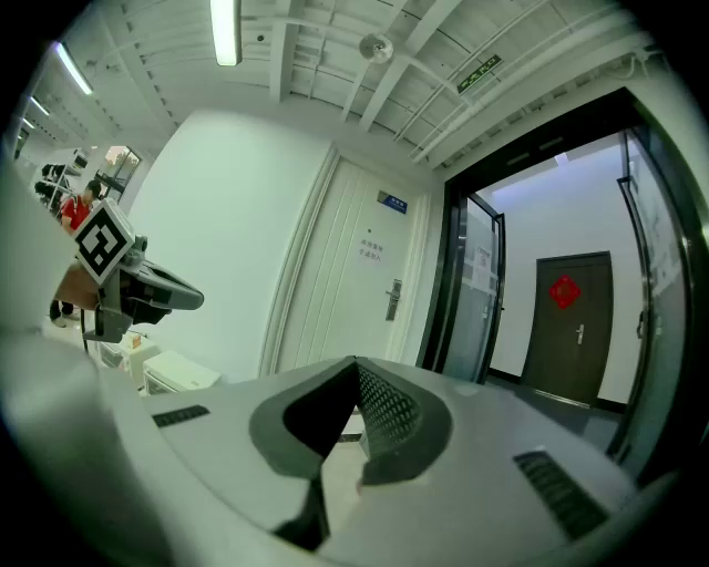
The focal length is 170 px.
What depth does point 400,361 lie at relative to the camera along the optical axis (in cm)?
127.9

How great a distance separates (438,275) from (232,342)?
1.68 metres

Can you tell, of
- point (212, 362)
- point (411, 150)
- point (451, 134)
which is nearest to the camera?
point (212, 362)

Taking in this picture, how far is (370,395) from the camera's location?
0.09 metres

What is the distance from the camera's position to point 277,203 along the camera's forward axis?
1038mm

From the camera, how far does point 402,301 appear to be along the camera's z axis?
52.37 inches

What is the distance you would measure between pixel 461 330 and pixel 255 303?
1.63 metres

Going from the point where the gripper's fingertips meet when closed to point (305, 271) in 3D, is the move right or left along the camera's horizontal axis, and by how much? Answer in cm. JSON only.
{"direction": "left", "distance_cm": 34.1}

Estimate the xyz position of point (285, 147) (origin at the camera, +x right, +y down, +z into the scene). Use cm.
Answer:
(-55.5, -103.2, 105.7)

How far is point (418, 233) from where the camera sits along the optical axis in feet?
4.58

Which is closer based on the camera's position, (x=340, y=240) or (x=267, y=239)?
(x=267, y=239)

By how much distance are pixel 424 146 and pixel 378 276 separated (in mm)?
1480

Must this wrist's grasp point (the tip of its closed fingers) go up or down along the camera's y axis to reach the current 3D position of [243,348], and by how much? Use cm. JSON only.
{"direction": "down", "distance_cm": 39.5}

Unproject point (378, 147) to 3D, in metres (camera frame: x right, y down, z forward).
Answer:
(0.207, -1.238, 1.333)

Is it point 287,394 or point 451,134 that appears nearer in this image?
point 287,394

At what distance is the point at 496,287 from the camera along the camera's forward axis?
4.969 ft

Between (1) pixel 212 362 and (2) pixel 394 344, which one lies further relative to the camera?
(2) pixel 394 344

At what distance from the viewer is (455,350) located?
4.210 feet

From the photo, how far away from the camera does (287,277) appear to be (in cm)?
104.3

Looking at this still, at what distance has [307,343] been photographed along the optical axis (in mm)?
1096

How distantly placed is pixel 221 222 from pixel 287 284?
627 mm

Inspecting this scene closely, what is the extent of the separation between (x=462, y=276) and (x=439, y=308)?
351mm

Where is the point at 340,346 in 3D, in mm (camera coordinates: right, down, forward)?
(-114, 486, 1172)

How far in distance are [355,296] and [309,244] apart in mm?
495

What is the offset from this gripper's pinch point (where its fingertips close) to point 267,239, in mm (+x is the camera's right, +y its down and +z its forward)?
(-574, -314, 904)

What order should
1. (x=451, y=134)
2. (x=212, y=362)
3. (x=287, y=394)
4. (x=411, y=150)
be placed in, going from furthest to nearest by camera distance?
(x=411, y=150), (x=451, y=134), (x=212, y=362), (x=287, y=394)

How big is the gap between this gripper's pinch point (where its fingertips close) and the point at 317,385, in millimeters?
37
